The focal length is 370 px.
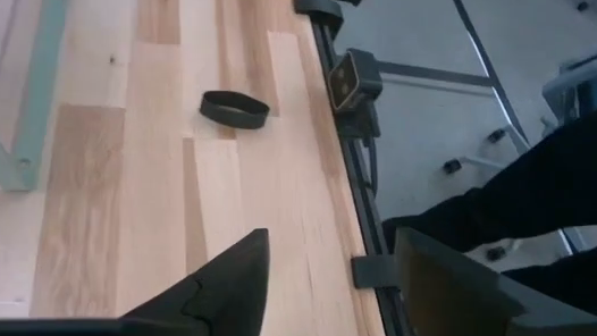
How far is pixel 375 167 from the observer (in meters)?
0.335

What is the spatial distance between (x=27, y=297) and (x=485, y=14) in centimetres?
279.3

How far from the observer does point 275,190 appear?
1.007ft

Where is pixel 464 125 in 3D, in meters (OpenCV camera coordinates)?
(0.803, -0.205, 1.768)

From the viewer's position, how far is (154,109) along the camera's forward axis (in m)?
0.307

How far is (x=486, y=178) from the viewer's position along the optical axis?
163.2 centimetres

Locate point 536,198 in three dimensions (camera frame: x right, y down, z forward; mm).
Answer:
(493, 63, 750)

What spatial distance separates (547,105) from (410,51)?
804 mm

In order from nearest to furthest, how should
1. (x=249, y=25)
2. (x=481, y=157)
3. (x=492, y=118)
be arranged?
(x=249, y=25)
(x=481, y=157)
(x=492, y=118)

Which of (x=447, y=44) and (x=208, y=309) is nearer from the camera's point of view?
(x=208, y=309)

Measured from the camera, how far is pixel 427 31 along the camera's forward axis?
81.64 inches

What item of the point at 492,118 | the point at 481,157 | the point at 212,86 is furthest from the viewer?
the point at 492,118

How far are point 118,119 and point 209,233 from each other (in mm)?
117

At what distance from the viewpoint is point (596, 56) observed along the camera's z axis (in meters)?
1.158

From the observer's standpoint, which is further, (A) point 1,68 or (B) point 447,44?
(B) point 447,44

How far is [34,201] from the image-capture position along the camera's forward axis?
0.245 meters

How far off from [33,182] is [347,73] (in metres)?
0.261

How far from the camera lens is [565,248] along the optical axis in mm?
1563

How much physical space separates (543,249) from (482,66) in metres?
1.082

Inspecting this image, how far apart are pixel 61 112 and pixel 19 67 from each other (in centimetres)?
5.1

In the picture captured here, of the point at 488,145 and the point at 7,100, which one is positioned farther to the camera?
the point at 488,145

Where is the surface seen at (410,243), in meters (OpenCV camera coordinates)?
(0.029, 0.019, 0.093)

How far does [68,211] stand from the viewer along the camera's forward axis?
249 millimetres
